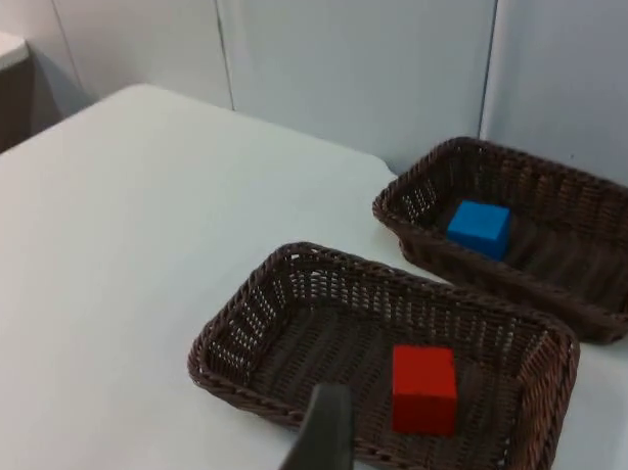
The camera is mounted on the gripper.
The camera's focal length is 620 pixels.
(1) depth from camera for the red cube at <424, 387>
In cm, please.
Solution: That's 48.0 cm.
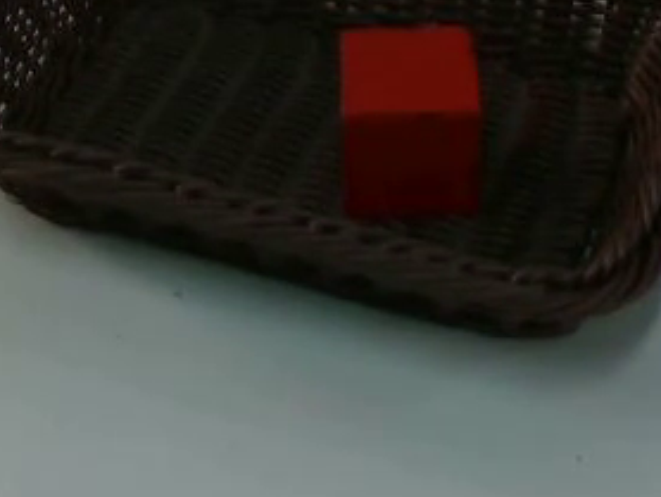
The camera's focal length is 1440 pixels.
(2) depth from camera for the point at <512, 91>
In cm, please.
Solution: That's 58.6 cm.
